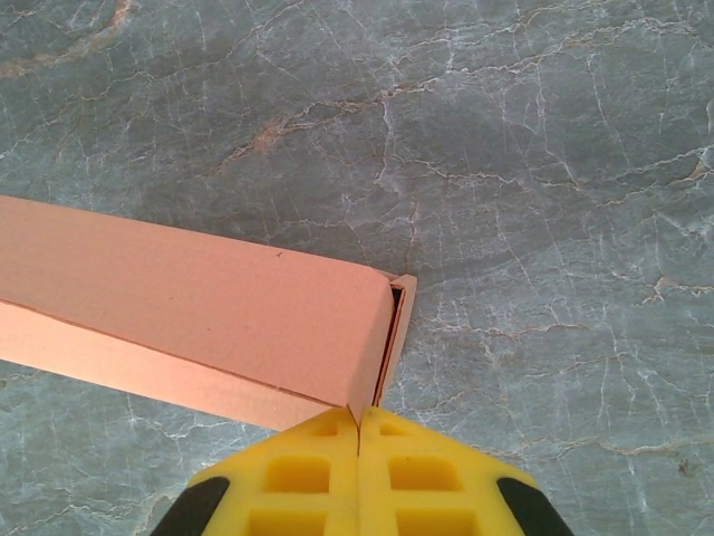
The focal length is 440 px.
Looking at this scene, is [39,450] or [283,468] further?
[39,450]

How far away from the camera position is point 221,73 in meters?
0.226

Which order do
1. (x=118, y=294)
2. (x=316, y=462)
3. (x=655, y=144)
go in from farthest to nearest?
(x=655, y=144) → (x=118, y=294) → (x=316, y=462)

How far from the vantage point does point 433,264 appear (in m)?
0.203

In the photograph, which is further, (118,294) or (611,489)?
(611,489)

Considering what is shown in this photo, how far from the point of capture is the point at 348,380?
0.280 ft

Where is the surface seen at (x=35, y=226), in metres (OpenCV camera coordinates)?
(-0.090, -0.011, 0.119)

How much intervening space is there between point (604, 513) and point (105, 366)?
20.4 centimetres

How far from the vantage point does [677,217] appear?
7.26 inches

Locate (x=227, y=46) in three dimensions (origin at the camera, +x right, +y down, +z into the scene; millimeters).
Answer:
(-70, -113, 226)

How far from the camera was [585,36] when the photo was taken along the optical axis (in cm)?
19.3

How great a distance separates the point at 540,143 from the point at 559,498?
15.8cm

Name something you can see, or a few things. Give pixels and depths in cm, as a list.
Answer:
- box (190, 296): 10.1 cm

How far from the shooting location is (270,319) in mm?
96

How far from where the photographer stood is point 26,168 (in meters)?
0.248

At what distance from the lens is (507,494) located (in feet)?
0.197

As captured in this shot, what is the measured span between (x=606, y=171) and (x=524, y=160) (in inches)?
1.37

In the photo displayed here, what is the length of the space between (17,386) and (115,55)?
194 millimetres
